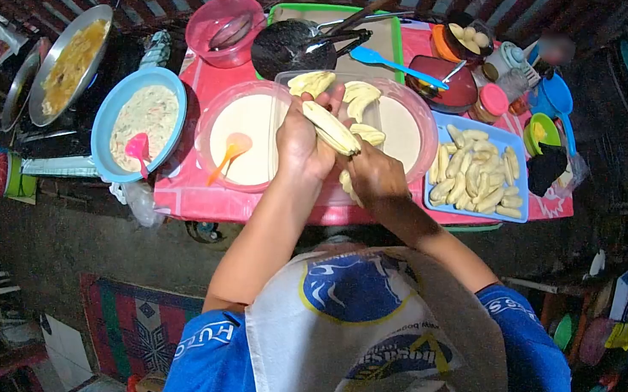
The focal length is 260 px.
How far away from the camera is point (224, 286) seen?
0.999 feet

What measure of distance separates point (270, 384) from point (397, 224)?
0.232m

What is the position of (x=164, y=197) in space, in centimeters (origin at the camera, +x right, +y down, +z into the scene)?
(-35.5, 0.9, 55.1)

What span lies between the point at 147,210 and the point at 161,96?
11.60 inches

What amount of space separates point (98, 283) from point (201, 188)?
152.2 cm

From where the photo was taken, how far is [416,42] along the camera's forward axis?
61.7cm

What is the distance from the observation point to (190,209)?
1.871 feet

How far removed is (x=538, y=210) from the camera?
1.832ft

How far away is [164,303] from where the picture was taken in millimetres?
1296

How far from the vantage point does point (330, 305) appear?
0.737ft

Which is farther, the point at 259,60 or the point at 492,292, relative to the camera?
the point at 259,60

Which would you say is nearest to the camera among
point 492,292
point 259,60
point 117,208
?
point 492,292

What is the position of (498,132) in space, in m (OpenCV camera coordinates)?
(0.512, -0.166, 0.578)

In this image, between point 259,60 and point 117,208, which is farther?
point 117,208

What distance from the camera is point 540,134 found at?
0.566m

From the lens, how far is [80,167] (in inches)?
23.39

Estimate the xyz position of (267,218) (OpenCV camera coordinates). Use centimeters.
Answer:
(-5.0, 2.5, 28.2)

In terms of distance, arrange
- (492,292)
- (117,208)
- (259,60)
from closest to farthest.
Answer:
(492,292), (259,60), (117,208)

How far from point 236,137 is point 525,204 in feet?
2.437

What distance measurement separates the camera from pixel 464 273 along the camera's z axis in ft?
0.986

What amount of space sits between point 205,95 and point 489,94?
0.729 meters

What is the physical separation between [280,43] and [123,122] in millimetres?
474
